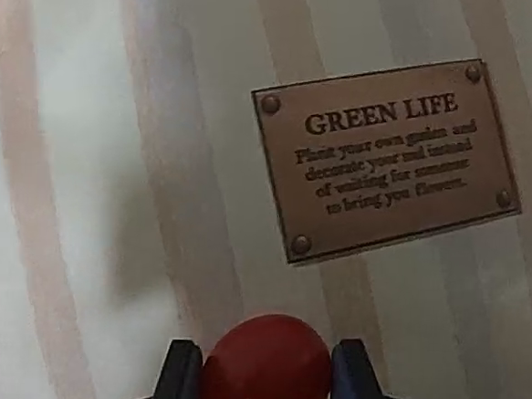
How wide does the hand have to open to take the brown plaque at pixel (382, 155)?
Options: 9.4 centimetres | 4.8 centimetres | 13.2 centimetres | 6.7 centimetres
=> 4.8 centimetres
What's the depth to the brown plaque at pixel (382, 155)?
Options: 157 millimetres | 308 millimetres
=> 157 millimetres
